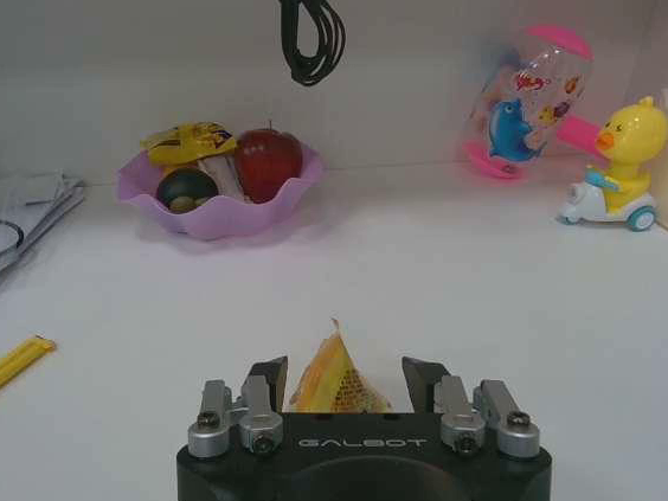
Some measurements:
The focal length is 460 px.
the spot at (21, 29) observed depth (cm): 50
more distant of the spot at (418, 347) / the spot at (30, 42): spot at (30, 42)
depth reading for the spot at (482, 89) (cm): 60
